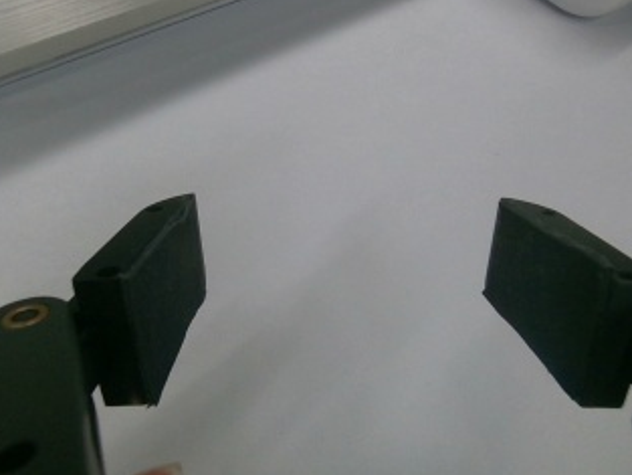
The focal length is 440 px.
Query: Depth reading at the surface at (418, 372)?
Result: 0.149 metres
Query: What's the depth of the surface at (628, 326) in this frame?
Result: 0.073 metres
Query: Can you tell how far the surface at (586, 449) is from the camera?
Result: 0.143 metres
